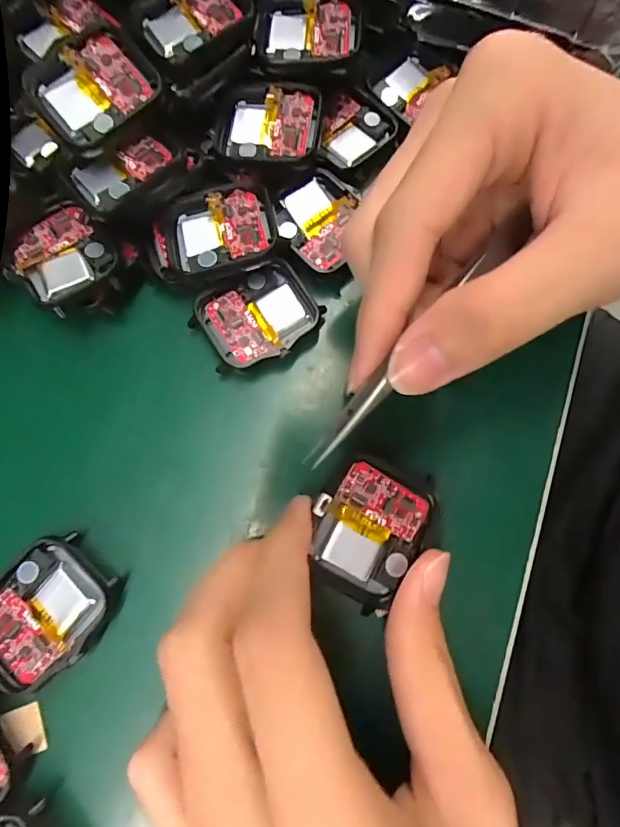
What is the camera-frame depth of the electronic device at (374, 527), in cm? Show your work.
Opposite edges: (398, 472), (334, 588)
Actual size across the view ≈ 4.3 cm
Size in pixels = √((398 − 334)² + (588 − 472)²) = 132 px
Focal length ≈ 450 px
Depth = focal length × actual size ÷ size in pixels = 450 × 4.3 ÷ 132 = 14.7 cm
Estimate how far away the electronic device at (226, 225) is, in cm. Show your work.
Opposite edges: (165, 241), (273, 216)
Actual size across the view ≈ 4.3 cm
Size in pixels = √((273 − 165)² + (241 − 216)²) = 111 px
Depth = focal length × actual size ÷ size in pixels = 450 × 4.3 ÷ 111 = 17.4 cm
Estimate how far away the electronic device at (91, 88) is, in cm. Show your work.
Opposite edges: (45, 121), (135, 46)
Actual size across the view ≈ 4.4 cm
Size in pixels = √((135 − 45)² + (121 − 46)²) = 117 px
Depth = focal length × actual size ÷ size in pixels = 450 × 4.4 ÷ 117 = 16.9 cm
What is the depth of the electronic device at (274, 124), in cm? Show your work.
Opposite edges: (217, 126), (319, 126)
Actual size across the view ≈ 4.2 cm
Size in pixels = 319 − 217 = 102 px
Depth = focal length × actual size ÷ size in pixels = 450 × 4.2 ÷ 102 = 18.5 cm
